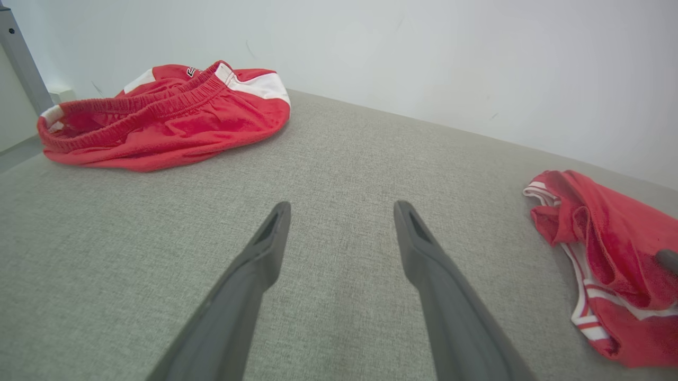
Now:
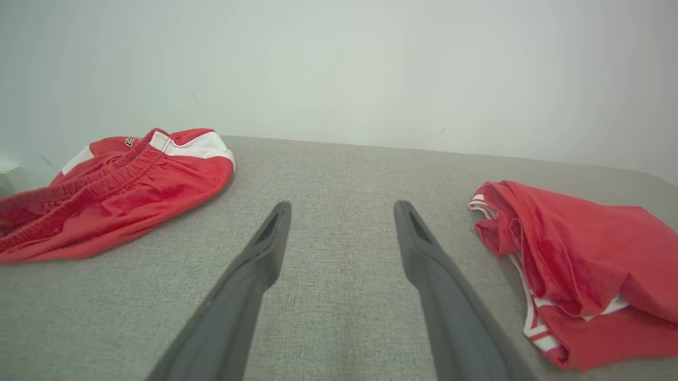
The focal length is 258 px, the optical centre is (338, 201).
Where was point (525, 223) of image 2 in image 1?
[592, 213]
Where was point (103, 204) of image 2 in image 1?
[166, 124]
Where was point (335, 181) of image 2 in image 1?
[388, 145]
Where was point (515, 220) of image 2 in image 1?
[581, 208]
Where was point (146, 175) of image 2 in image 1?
[209, 104]
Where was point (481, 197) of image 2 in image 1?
[539, 184]
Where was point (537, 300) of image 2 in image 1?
[590, 291]
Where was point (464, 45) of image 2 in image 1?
[540, 28]
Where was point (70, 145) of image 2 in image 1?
[120, 75]
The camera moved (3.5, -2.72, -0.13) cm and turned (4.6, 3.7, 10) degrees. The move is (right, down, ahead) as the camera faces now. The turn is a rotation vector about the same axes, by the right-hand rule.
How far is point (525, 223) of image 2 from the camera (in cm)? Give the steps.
Same point in image 1: (592, 213)
Lens distortion: too large to triangulate
Depth by eye ≈ 21.7 cm
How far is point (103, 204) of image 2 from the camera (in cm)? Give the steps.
Same point in image 1: (166, 124)
Lens distortion: too large to triangulate
Depth by eye ≈ 23.8 cm
